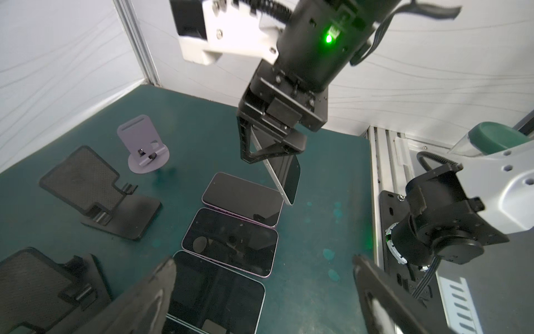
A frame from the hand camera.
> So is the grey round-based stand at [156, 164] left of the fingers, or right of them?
left
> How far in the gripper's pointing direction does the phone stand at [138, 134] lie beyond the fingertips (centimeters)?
27.1 centimeters
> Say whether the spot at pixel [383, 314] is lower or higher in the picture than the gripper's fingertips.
lower
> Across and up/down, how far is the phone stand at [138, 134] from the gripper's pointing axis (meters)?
left 0.228 meters / down 0.027 meters
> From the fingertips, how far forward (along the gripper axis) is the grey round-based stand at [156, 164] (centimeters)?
29.9 centimeters
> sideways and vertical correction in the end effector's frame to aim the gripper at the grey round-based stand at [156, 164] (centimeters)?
left 22.6 centimeters / down 10.0 centimeters
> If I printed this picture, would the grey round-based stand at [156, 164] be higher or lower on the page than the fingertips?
higher
